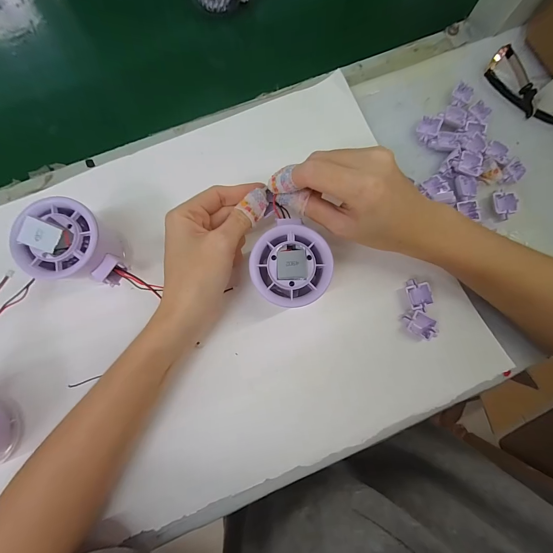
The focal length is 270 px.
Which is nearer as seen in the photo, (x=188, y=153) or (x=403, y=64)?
(x=188, y=153)

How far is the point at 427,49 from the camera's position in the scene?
29.3cm

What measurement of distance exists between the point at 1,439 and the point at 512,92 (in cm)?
55.8

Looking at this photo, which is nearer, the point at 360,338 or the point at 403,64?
the point at 360,338

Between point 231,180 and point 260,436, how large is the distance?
9.17 inches

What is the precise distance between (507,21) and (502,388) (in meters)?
0.972

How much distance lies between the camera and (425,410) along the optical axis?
0.211 meters

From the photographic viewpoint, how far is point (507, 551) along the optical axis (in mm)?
154

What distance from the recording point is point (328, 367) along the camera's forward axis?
23.6 centimetres

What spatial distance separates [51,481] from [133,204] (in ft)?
0.682

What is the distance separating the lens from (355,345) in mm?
235

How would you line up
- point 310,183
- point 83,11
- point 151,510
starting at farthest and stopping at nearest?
point 83,11 → point 151,510 → point 310,183

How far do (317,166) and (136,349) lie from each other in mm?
164

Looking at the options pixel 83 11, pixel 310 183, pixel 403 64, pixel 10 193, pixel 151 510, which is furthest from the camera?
pixel 83 11

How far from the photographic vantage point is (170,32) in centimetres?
52.7

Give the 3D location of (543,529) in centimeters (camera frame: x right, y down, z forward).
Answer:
(15.8, 14.9, 15.9)

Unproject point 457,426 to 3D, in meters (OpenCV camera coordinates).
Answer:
(0.601, 0.495, 0.889)

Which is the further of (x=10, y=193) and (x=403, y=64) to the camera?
(x=403, y=64)

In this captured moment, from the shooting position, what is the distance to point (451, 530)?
6.86 inches

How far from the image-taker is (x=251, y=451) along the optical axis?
21.6cm

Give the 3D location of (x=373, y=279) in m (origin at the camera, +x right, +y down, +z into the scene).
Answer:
(0.087, 0.003, 0.242)

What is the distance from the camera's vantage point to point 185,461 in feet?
0.703

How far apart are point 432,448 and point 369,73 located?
0.372 m
